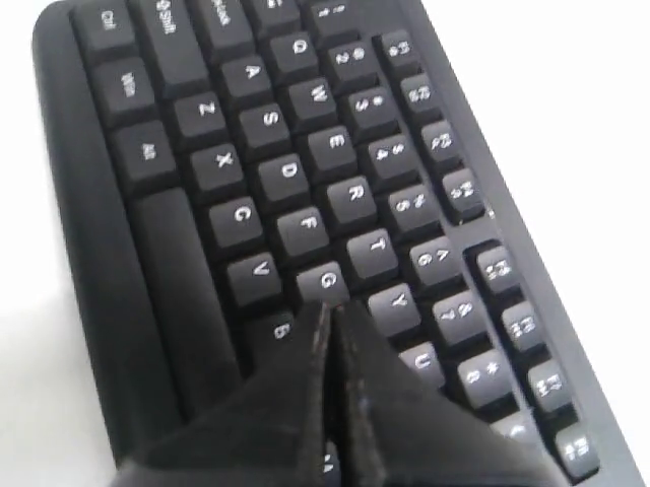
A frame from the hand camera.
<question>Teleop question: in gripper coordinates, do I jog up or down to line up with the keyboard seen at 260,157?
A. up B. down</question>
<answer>A.</answer>
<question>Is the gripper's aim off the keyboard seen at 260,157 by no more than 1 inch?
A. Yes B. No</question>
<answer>B.</answer>
